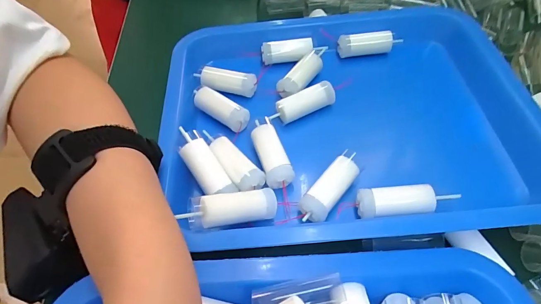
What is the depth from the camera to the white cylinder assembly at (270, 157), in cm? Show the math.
Edges: (256, 119), (280, 188)
True size across the line of sight: about 5.6 cm
Size in the image = sqrt((280 - 256)^2 + (188 - 119)^2) = 73 px
Focal length: about 320 px
Distance from the camera = focal length * true size / size in the image = 320 * 5.6 / 73 = 24.5 cm
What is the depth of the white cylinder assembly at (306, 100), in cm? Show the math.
Edges: (269, 118), (334, 89)
True size across the line of sight: about 6.0 cm
Size in the image = sqrt((334 - 269)^2 + (118 - 89)^2) = 71 px
Distance from the camera = focal length * true size / size in the image = 320 * 6.0 / 71 = 27.0 cm
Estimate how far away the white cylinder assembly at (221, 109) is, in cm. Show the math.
Edges: (193, 90), (247, 125)
True size across the line of sight: about 5.4 cm
Size in the image = sqrt((247 - 193)^2 + (125 - 90)^2) = 64 px
Distance from the camera = focal length * true size / size in the image = 320 * 5.4 / 64 = 27.0 cm
